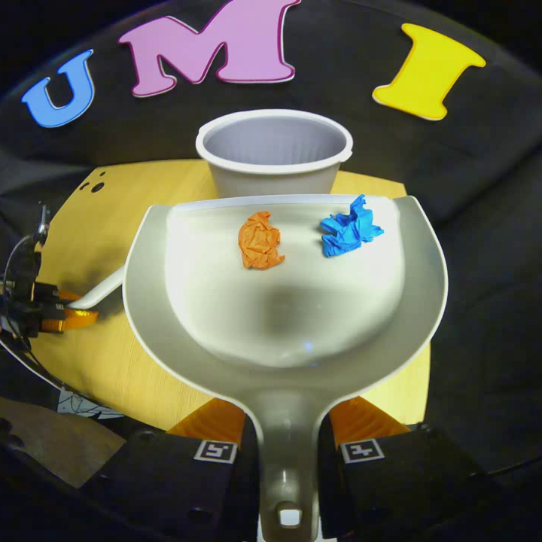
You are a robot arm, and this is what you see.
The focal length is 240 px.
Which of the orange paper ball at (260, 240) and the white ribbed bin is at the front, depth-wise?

the orange paper ball

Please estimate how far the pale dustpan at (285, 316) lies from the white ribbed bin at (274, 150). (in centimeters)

about 41.1cm

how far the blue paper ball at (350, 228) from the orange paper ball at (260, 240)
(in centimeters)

about 6.8cm

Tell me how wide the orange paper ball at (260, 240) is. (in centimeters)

about 3.3cm

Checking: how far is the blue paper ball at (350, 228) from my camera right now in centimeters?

about 16.9cm

